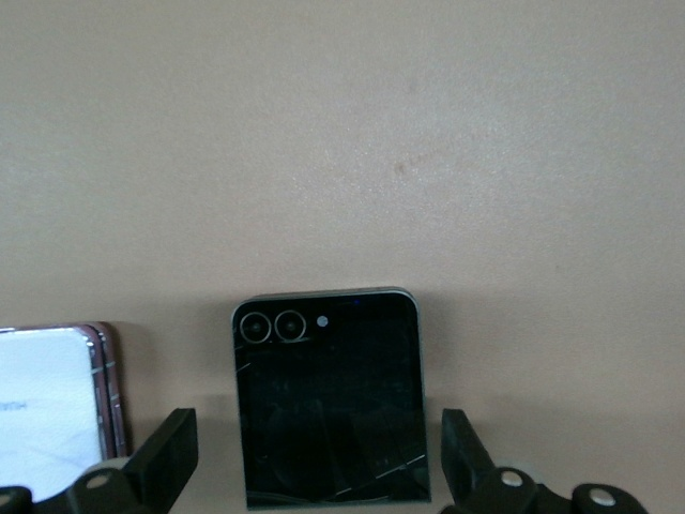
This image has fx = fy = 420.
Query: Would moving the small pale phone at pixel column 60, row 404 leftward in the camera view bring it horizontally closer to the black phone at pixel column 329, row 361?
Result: no
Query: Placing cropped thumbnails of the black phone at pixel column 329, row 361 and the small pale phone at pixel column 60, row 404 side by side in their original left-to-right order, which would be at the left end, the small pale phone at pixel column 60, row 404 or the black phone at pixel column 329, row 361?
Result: the small pale phone
